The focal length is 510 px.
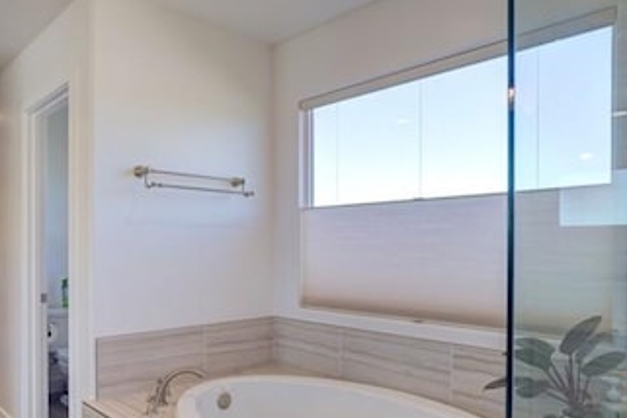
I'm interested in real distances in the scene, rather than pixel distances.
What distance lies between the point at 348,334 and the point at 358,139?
102 centimetres

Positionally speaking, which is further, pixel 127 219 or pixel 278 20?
pixel 278 20

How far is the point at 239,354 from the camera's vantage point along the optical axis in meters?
2.78

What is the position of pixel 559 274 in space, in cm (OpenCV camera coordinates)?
(66, 19, 150)

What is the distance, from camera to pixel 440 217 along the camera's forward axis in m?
2.43

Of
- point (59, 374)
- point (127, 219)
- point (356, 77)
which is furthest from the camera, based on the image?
point (59, 374)

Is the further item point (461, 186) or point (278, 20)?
point (278, 20)

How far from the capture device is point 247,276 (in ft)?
9.54

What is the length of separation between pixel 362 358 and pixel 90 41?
200 centimetres

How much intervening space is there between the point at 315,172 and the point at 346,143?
0.85 ft

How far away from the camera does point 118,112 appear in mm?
2331

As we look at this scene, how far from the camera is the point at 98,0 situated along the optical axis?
231 centimetres

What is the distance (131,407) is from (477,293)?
158 centimetres

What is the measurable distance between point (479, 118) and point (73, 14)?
198 centimetres

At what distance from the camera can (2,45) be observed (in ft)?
9.53

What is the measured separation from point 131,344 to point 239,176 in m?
1.11

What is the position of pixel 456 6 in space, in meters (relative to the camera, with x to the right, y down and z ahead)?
(0.58, -0.85, 2.40)

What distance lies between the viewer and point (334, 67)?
284 centimetres

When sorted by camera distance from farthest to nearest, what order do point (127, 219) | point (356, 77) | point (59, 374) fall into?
point (59, 374)
point (356, 77)
point (127, 219)

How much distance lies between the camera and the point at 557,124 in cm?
159

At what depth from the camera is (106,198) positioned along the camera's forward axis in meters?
2.25

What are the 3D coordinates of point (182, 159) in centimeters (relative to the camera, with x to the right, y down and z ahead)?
(-69, -25, 260)
